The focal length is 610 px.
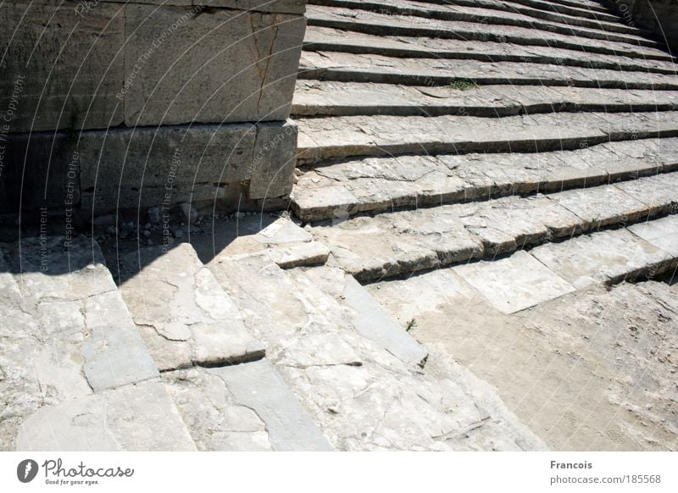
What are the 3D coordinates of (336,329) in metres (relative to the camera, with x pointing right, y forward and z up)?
(-0.01, 3.15, -0.43)

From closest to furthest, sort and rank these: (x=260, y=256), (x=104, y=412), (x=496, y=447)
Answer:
(x=104, y=412)
(x=496, y=447)
(x=260, y=256)

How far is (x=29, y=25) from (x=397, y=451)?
2.50m

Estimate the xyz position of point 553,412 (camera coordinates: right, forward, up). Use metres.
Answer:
(1.20, 3.42, -0.93)

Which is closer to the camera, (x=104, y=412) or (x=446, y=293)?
(x=104, y=412)

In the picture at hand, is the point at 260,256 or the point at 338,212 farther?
the point at 338,212

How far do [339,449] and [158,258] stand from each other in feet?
4.69

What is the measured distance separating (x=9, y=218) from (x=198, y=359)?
1.32 m

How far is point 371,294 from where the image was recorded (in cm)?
388

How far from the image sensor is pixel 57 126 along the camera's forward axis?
10.1 ft

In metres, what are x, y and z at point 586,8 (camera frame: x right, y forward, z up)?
(4.25, 10.51, 4.07)

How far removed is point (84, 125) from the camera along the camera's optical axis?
3.17 meters

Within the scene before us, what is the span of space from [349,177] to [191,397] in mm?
2586

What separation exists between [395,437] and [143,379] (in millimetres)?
1045

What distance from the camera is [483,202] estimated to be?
16.8 feet

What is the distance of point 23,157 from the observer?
9.93ft

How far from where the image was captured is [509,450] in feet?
9.34

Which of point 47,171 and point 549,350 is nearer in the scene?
point 47,171

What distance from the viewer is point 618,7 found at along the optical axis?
1130cm

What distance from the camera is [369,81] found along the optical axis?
5.94 m

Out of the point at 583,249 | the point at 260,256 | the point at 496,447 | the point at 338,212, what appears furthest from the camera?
the point at 583,249

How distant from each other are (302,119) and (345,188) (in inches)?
34.9

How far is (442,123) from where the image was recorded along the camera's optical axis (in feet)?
18.9
